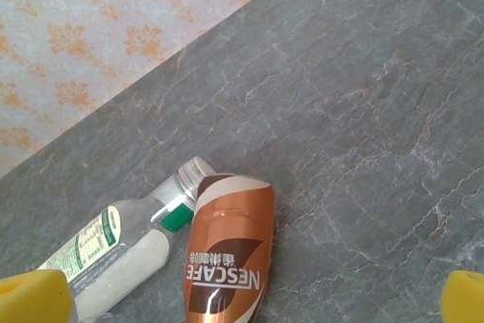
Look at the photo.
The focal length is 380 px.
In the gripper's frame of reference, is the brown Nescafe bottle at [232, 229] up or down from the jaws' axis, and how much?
8.2cm down
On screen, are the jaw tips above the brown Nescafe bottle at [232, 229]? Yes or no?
no
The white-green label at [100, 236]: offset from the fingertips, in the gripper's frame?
12.6cm left / 12.7cm down / 17.4cm forward
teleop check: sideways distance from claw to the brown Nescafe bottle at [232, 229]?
1.4cm left
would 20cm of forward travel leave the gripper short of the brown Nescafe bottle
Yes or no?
no
